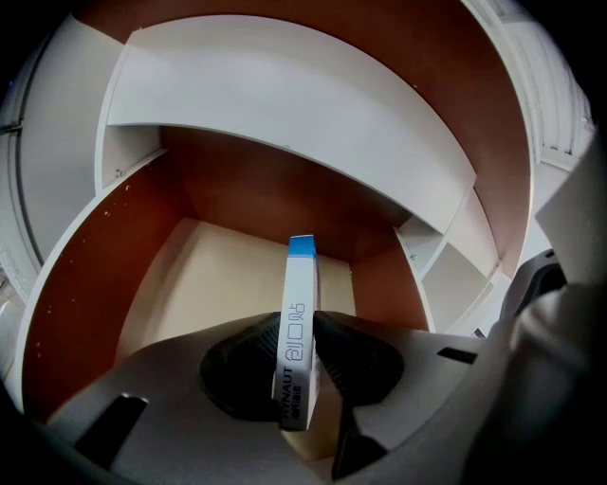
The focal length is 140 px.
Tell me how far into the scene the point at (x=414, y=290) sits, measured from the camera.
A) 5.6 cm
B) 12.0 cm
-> B
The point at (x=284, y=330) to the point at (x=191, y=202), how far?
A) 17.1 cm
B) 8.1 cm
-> A
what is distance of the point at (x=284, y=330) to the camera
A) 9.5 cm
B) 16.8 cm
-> A
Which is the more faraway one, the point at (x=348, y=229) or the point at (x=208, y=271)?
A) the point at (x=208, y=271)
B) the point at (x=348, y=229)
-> B
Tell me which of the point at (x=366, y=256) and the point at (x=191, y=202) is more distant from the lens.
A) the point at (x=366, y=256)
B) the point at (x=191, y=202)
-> A
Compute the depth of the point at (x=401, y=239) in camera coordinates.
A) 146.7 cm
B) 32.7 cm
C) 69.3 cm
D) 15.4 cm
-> D
